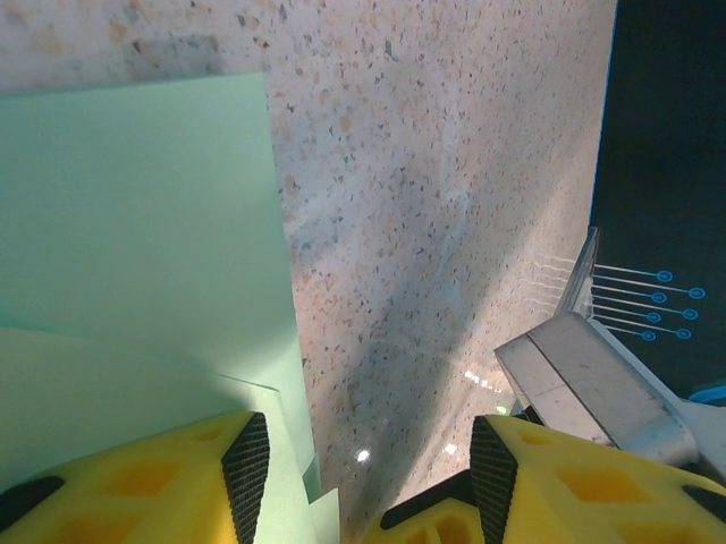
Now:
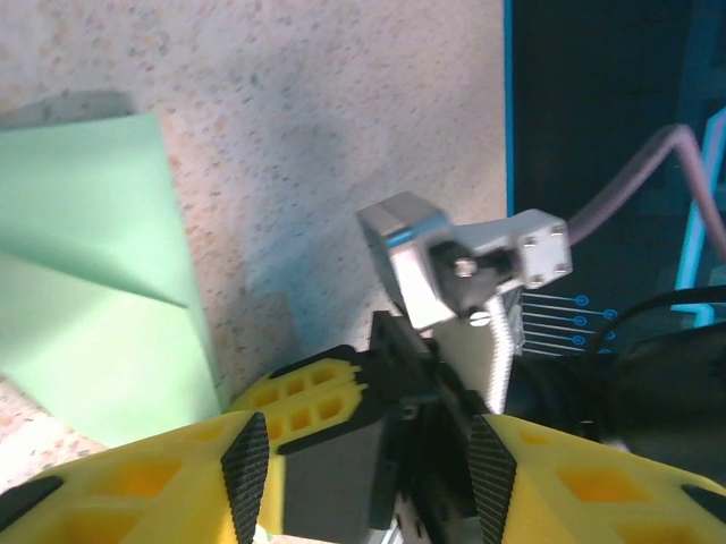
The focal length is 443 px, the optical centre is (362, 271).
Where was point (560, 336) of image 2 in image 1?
[634, 312]
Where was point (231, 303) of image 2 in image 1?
[350, 356]
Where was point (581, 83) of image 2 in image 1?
[709, 20]
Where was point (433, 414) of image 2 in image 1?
hidden
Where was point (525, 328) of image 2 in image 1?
[595, 301]
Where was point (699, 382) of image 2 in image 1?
out of view
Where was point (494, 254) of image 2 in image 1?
moved
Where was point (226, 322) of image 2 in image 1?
[344, 381]
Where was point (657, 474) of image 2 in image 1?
on the gripper
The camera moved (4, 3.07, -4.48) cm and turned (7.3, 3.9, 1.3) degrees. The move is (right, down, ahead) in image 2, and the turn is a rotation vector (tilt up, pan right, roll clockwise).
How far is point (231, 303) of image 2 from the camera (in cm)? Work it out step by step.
Same point in image 1: (350, 356)
Lens distortion: small
Without the rotation = (350, 356) rotated by (-7.3, -3.9, -1.3) degrees = (321, 417)
Disparity in y = 417 − 303 = 114 px
Pixels from centre = 417 − 271 = 146 px
Depth = (focal length × move down − pixels from centre × move ahead) ÷ disparity = (443 × 3.07 − 146 × (-4.48)) ÷ 114 = (1360.01 − (-654.08)) ÷ 114 = 2014.09 ÷ 114 = 17.7 cm
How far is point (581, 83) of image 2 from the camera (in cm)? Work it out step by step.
Same point in image 1: (709, 20)
Lens distortion: small
Without the rotation = (709, 20) rotated by (-7.3, -3.9, -1.3) degrees = (640, 93)
Disparity in x = 640 − 581 = 59 px
Pixels from centre = 640 − 362 = 278 px
Depth = (focal length × move right − pixels from centre × move ahead) ÷ disparity = (443 × 4 − 278 × (-4.48)) ÷ 59 = (1772 − (-1245.44)) ÷ 59 = 3017.44 ÷ 59 = 51.1 cm
